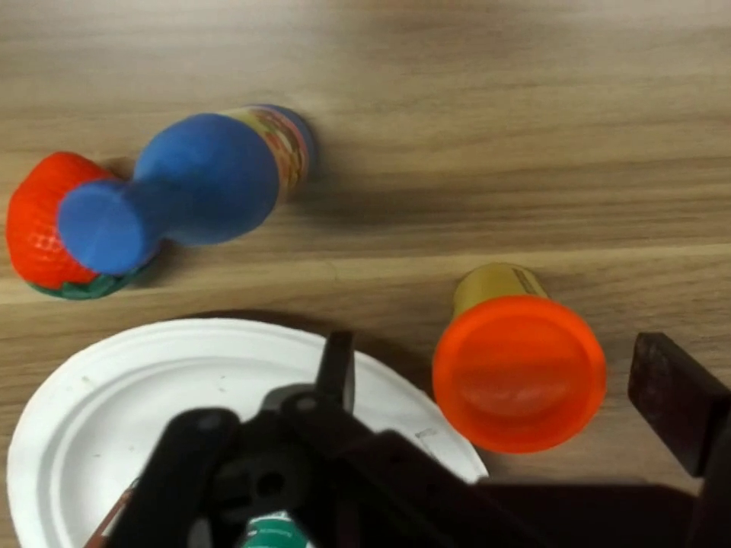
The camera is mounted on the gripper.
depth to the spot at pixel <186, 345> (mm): 211
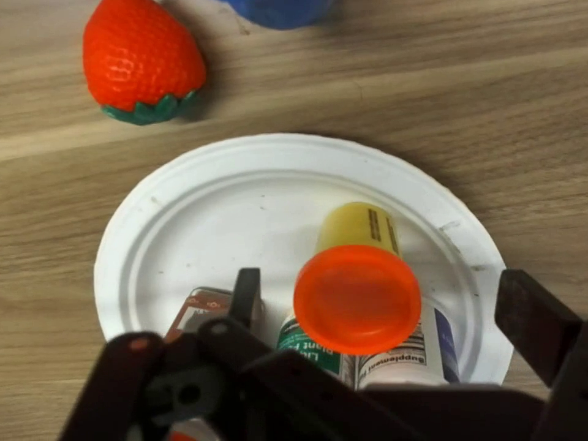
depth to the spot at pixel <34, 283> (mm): 270
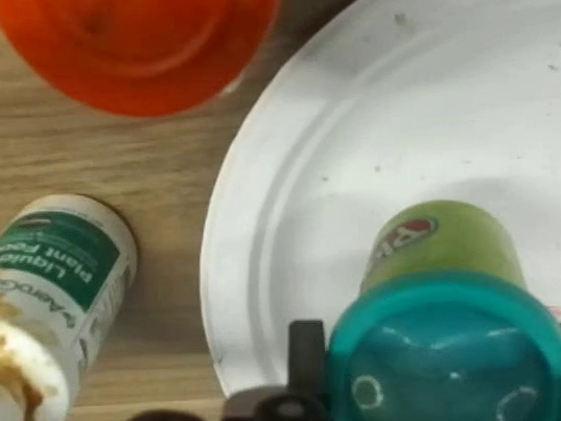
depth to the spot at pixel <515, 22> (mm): 204
